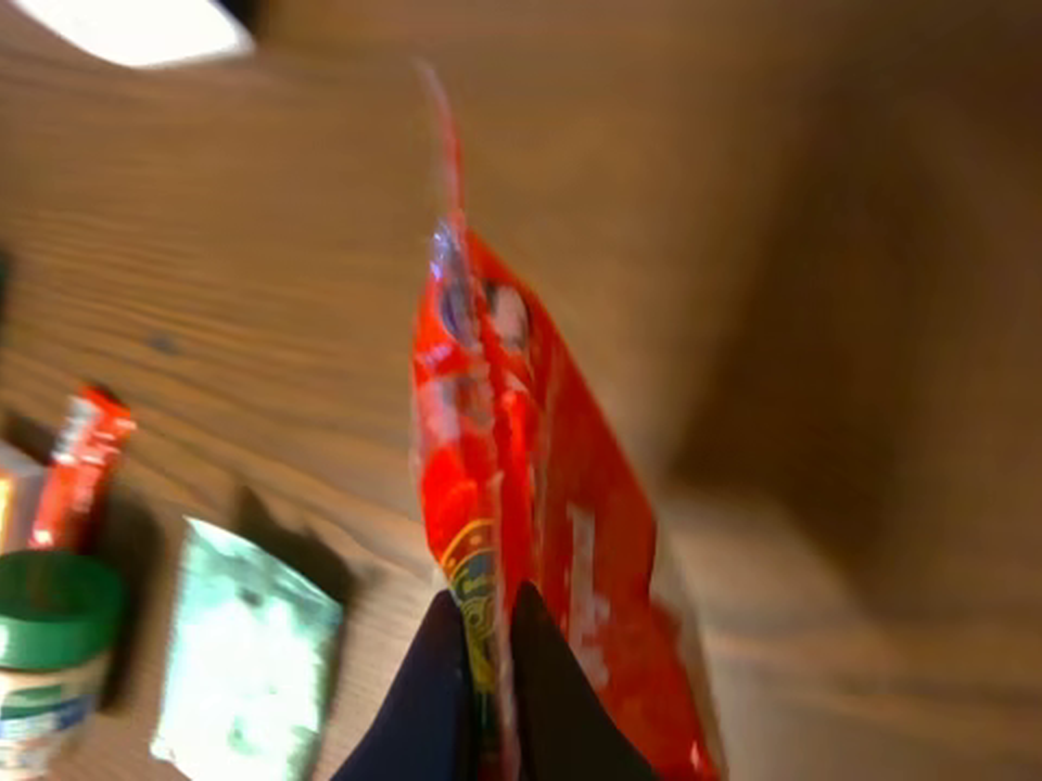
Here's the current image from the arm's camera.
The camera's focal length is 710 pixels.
Question: relative to the pale green packet at (257, 621), is the jar at (35, 619) left or right in the picture? Return JSON.
Answer: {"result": "left"}

Question: Seen from the wrist camera, is moving the red snack bag at (98, 426) toward the pale green packet at (257, 621) a move to the right or to the left? Return JSON.
Answer: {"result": "right"}

Question: Which way, up or down in the image, would the red snack bag at (98, 426) have to slide to end up at the pale green packet at (257, 621)? Return JSON.
Answer: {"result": "down"}

Question: Moving the red snack bag at (98, 426) toward the jar at (35, 619): up or down, as seen in the picture? Return JSON.
Answer: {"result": "down"}

